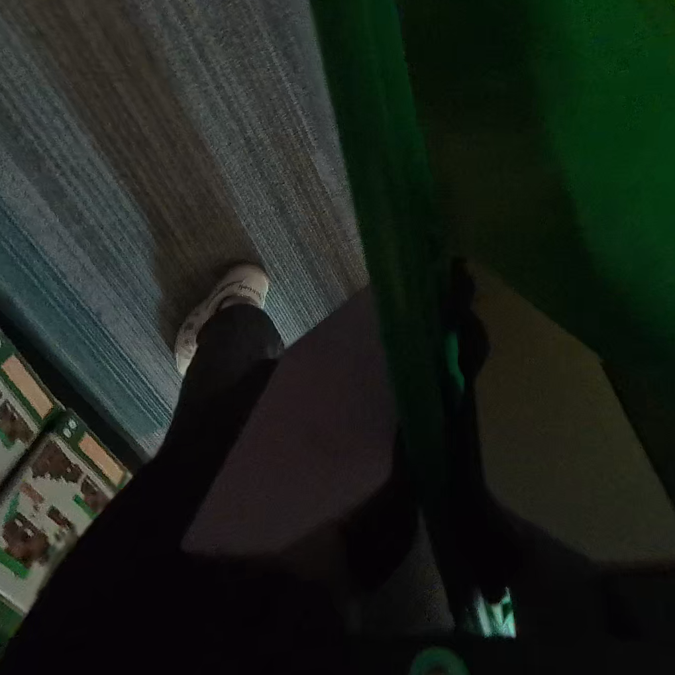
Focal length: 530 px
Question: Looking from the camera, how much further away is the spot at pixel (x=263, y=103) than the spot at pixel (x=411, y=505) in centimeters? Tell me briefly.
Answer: 87.0 centimeters.

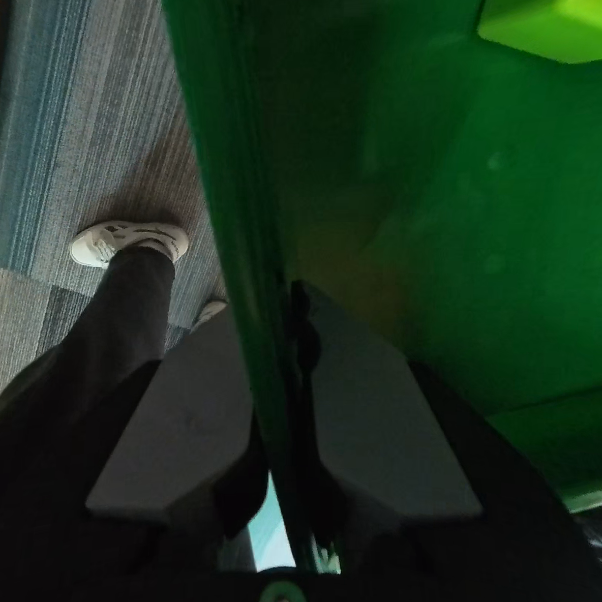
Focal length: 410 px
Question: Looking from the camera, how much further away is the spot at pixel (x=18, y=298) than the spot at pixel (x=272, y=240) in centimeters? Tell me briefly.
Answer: 86.9 centimeters.

